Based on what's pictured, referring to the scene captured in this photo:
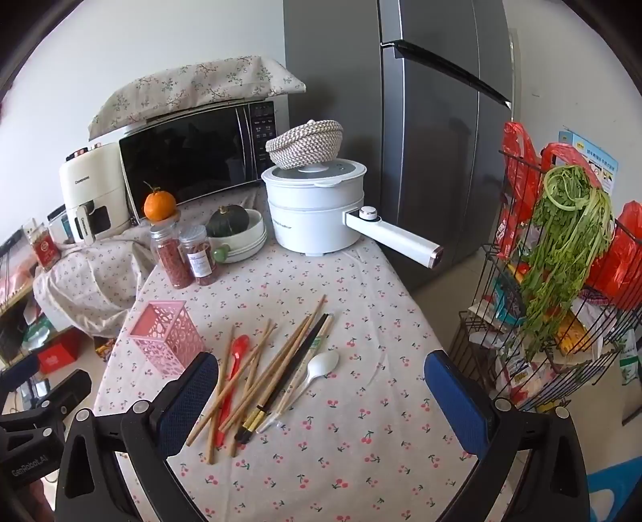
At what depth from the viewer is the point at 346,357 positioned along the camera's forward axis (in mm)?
348

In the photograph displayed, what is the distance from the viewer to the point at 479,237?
3.363 ft

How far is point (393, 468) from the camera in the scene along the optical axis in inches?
8.27

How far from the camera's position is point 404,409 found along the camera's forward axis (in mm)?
272

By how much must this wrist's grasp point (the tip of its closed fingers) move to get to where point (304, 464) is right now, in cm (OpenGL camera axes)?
(-2.2, -17.0, -9.5)

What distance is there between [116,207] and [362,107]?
75.8 centimetres

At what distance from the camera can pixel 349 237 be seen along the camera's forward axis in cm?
54.1

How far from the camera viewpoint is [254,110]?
0.541 metres

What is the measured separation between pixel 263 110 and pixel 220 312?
55.0 cm

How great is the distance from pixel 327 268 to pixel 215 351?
0.279m

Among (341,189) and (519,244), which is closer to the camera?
(519,244)

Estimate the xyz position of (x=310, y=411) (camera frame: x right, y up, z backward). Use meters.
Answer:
(-0.015, -0.162, -0.282)

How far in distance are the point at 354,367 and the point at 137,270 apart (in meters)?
0.660

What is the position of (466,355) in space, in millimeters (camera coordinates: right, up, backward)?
(323, -166, -474)

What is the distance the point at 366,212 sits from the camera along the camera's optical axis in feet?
1.477

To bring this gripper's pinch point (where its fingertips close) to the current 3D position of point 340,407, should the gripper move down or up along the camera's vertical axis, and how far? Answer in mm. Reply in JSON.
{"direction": "down", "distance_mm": 122}

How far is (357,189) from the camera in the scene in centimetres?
49.3

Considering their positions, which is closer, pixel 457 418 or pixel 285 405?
pixel 457 418

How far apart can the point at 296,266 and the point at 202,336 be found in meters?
0.245

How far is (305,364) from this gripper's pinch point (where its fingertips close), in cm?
21.9

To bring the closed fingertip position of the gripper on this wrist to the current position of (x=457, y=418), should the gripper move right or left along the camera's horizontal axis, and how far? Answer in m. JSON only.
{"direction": "right", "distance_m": 0.049}

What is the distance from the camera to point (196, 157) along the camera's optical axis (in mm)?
538

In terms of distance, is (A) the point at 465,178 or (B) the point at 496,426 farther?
(A) the point at 465,178

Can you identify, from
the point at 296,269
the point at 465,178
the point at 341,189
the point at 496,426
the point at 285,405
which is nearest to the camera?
the point at 496,426

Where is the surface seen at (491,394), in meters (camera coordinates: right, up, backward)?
(0.318, -0.211, -0.352)

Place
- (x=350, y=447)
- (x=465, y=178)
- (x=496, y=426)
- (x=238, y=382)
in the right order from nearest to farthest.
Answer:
(x=496, y=426)
(x=350, y=447)
(x=238, y=382)
(x=465, y=178)

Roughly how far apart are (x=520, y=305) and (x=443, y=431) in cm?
22.3
